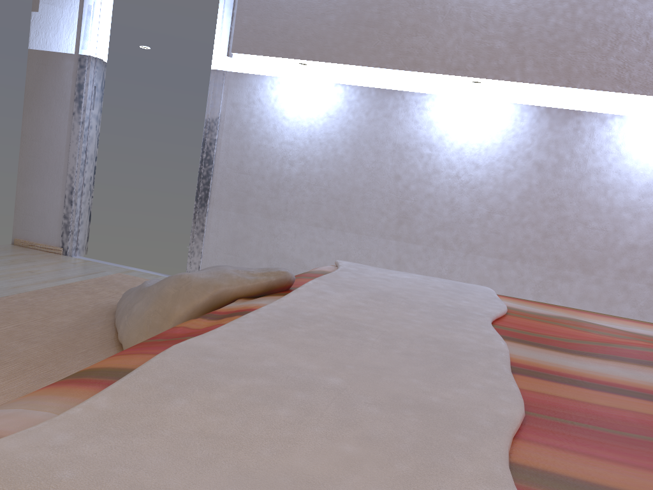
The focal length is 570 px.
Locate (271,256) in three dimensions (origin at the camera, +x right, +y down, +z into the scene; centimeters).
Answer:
(-33, 7, 341)

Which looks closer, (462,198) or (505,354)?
(505,354)

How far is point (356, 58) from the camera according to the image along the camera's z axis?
2962 millimetres

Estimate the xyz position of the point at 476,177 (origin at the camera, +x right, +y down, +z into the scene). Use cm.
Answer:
(81, -37, 307)

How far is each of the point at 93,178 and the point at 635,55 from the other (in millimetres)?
3305

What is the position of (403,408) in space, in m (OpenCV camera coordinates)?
(0.10, 0.20, 0.70)

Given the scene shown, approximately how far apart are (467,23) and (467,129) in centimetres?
54

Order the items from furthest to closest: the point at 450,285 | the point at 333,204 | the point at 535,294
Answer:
the point at 333,204
the point at 535,294
the point at 450,285

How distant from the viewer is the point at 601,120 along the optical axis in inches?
114

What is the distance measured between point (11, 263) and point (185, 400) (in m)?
3.19

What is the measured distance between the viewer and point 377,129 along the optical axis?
3.19m

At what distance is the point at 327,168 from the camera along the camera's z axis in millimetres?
3275

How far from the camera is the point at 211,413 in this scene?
0.61 m

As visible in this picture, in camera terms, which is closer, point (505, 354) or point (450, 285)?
point (505, 354)

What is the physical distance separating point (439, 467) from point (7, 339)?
1109mm

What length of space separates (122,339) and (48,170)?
2.89m

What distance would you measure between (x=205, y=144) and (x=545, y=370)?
281cm

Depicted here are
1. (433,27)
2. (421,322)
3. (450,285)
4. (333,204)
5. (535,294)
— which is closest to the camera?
(421,322)

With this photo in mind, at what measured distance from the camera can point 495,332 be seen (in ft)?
3.91

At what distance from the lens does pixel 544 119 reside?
2960 millimetres

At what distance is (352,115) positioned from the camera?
10.5 ft

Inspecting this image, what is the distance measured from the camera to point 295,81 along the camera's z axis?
3284 mm

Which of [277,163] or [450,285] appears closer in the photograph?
[450,285]
